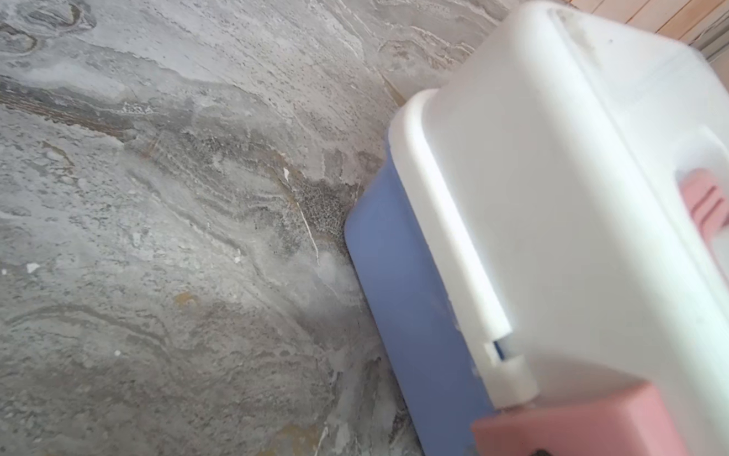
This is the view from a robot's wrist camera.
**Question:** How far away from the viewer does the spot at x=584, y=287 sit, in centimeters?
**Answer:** 9.4 centimeters

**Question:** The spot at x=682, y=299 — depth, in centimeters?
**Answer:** 8.1 centimeters

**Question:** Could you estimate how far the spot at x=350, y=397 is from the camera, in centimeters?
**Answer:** 16.6 centimeters

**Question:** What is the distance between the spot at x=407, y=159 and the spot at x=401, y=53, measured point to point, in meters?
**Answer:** 0.198 meters

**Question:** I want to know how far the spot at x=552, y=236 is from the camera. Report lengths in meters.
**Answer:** 0.100 meters

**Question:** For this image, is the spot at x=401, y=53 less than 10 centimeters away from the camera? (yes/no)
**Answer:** no

